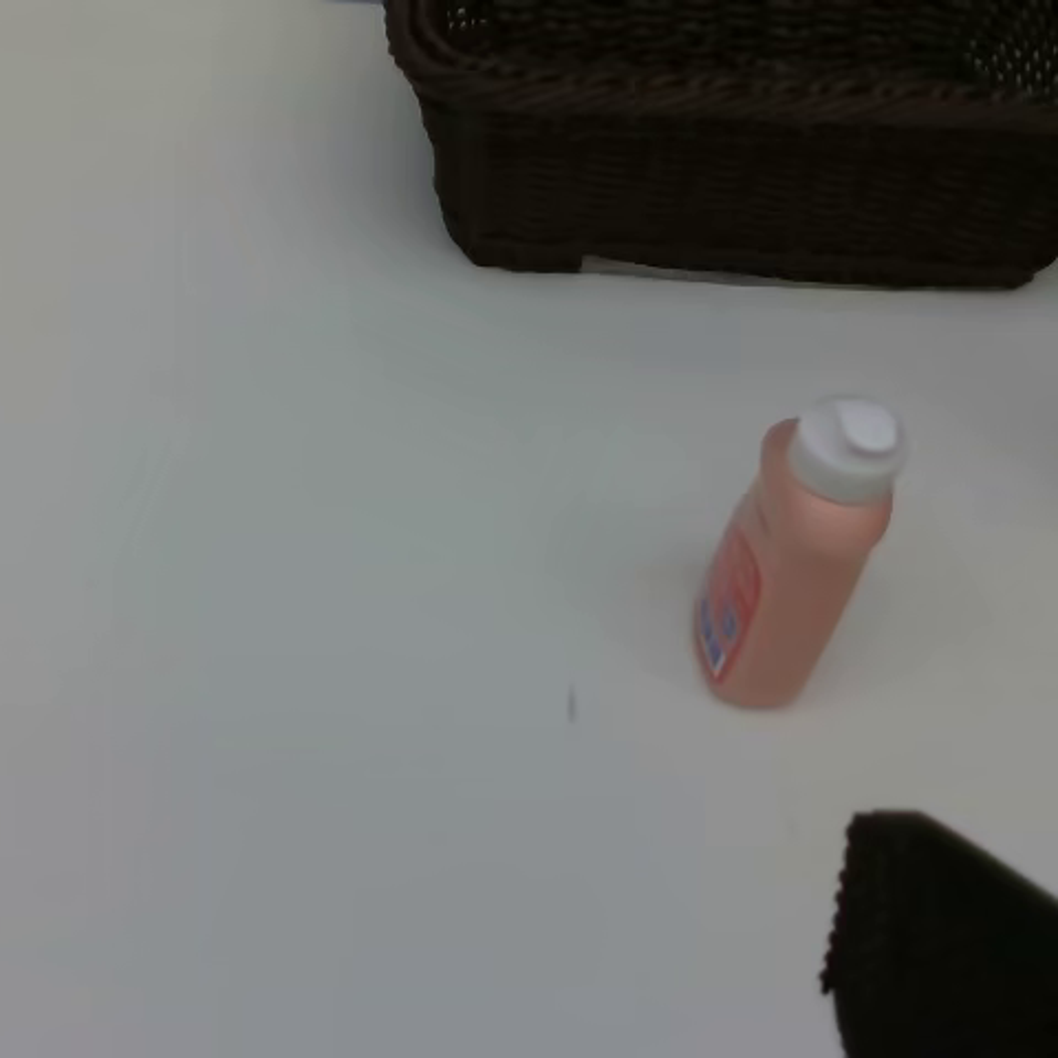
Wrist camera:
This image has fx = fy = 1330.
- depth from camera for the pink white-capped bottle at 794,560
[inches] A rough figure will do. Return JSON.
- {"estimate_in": 14}
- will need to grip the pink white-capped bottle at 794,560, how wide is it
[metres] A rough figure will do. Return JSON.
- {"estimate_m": 0.04}
